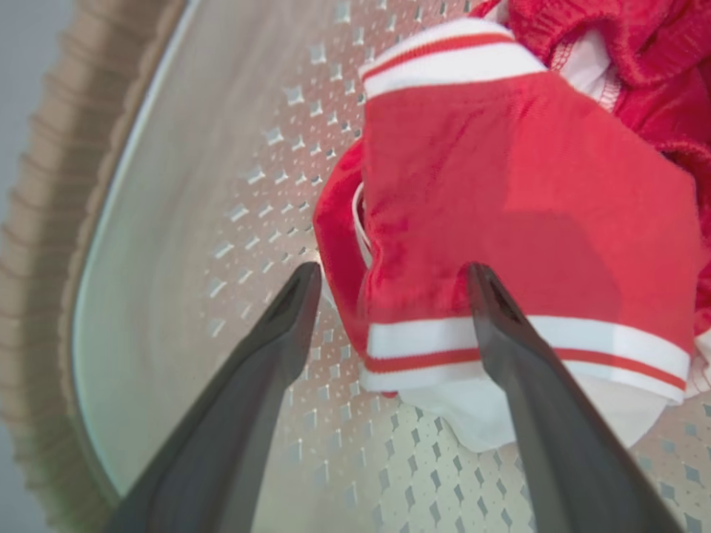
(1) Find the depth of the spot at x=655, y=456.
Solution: approximately 15.9cm
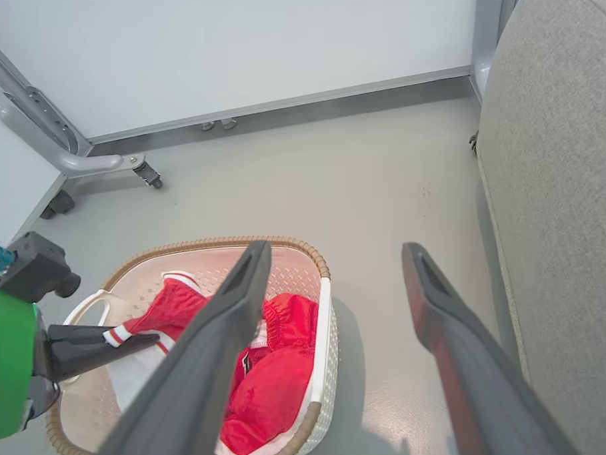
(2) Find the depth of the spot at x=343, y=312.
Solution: approximately 47.3cm
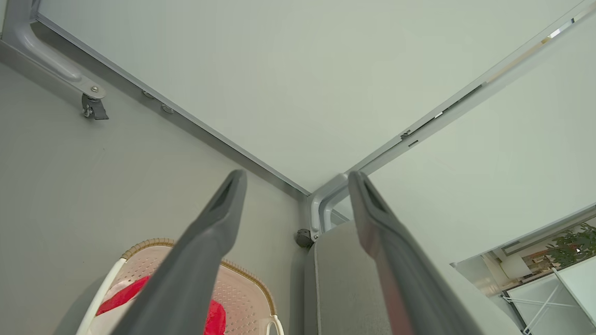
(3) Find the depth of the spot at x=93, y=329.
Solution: approximately 35.5cm
